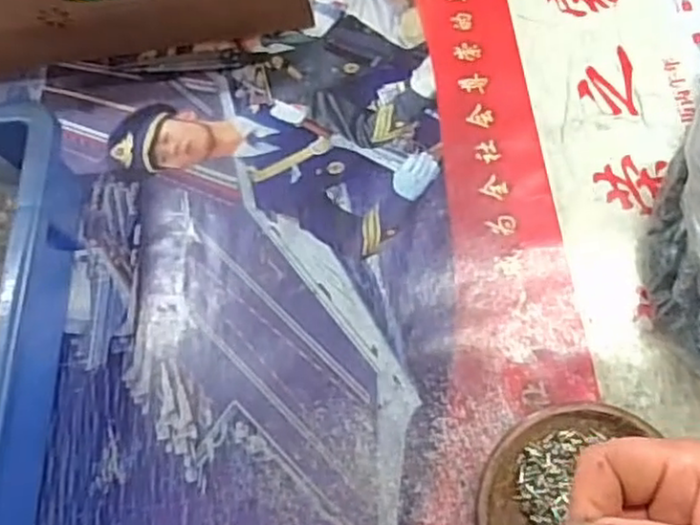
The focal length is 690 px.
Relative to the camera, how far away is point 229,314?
1.470ft

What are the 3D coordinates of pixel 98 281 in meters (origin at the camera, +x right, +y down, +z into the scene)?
(-0.160, 0.010, 0.470)

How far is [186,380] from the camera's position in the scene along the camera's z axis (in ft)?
1.45

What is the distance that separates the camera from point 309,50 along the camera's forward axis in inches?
19.87

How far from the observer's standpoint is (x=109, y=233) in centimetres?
48.0

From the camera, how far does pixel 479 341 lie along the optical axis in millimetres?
419

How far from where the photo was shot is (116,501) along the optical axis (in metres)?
0.42

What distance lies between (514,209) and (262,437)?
0.21m

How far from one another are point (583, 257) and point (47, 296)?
0.32 metres

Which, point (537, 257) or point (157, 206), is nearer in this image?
point (537, 257)

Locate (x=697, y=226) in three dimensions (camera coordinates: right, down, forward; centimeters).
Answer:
(19.6, -2.1, 36.8)

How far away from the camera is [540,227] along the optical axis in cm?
43.9

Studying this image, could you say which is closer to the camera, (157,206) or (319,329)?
(319,329)

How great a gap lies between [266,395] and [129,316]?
0.10 metres

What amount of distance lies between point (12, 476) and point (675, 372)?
14.36 inches

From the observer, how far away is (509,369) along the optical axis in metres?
0.41

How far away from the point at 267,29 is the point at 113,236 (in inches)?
7.32

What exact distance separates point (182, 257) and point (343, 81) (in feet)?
0.54

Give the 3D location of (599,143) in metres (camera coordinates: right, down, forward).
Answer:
(0.172, -0.082, 0.451)

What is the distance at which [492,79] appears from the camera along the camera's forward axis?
47.6cm
